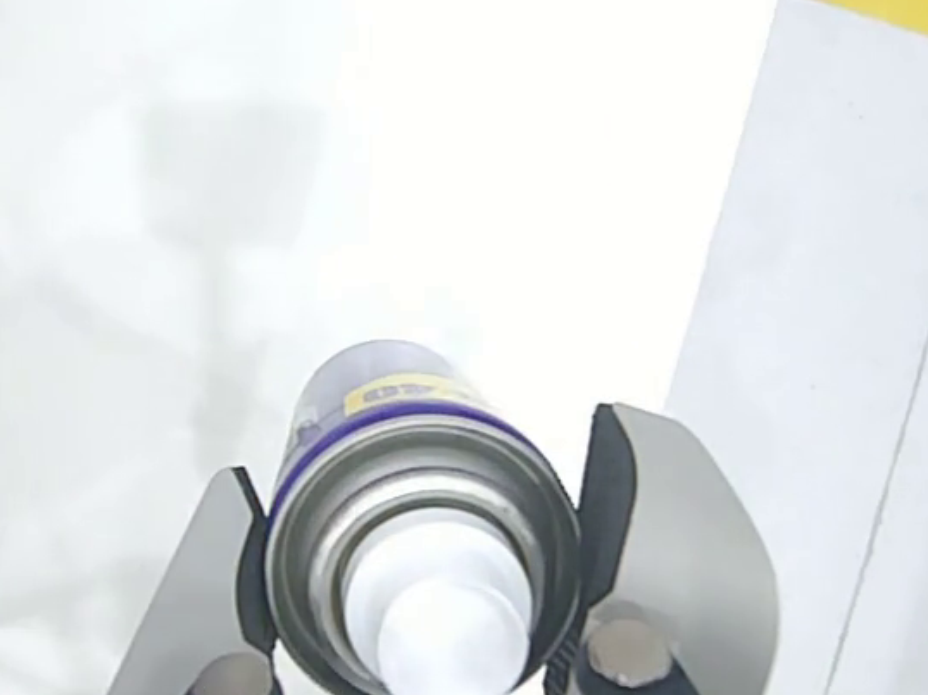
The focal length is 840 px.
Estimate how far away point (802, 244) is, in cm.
87.9
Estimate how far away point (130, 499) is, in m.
0.272
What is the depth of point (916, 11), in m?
0.869
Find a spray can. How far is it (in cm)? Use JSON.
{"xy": [421, 542], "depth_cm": 10.2}
